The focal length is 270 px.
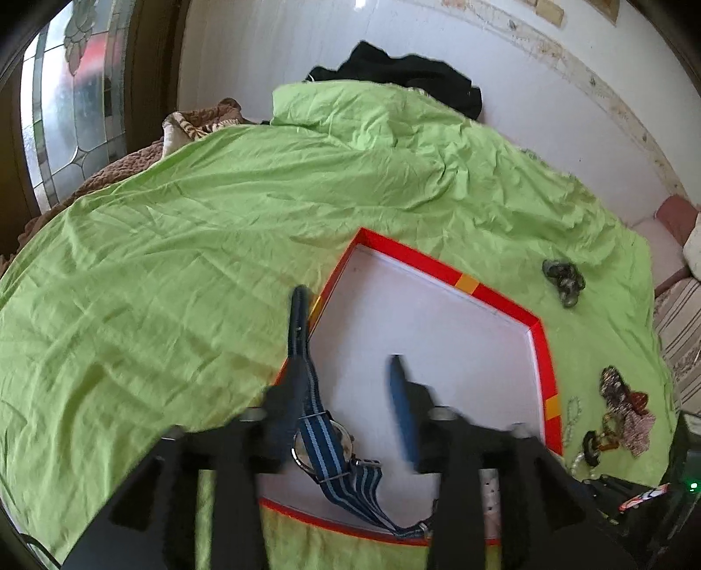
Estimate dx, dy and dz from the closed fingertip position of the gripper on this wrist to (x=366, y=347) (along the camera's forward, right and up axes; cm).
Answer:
(8.8, 1.4, -1.0)

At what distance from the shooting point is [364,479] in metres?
0.141

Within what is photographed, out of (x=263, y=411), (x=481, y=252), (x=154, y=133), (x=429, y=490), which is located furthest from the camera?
(x=154, y=133)

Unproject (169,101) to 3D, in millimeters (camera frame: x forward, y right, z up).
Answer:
(593, -616, 657)

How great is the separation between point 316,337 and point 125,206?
0.285 metres

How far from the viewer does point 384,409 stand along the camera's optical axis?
0.187 metres

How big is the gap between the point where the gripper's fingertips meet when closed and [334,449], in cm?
6.4

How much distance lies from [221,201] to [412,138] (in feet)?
1.193

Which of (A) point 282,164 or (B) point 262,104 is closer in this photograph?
(A) point 282,164

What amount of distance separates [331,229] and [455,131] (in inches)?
13.74

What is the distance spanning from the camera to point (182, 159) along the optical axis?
0.312 meters

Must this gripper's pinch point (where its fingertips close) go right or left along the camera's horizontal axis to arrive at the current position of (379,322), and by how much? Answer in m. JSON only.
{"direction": "right", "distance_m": 0.027}

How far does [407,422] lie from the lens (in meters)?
0.077

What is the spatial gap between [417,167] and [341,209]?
17.5cm

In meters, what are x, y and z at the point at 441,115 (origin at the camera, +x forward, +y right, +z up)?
(0.431, 0.185, 0.357)

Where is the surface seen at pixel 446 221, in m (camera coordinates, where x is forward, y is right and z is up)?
(0.426, 0.166, 0.122)

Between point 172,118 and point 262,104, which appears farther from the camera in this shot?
point 262,104

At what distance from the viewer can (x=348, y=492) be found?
0.133 m

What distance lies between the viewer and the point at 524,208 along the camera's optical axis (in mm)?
419

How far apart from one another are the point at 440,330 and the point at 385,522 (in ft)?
0.594

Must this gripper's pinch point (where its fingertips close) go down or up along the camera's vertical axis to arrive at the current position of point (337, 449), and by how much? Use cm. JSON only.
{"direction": "down", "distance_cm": 6.1}

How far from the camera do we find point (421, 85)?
1.432 ft

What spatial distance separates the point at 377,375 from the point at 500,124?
78.1cm

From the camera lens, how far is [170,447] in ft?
0.199

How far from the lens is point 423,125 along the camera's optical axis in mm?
438

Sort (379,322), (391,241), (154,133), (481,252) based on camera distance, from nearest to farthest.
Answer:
(379,322)
(391,241)
(481,252)
(154,133)

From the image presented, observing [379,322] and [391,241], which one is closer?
[379,322]
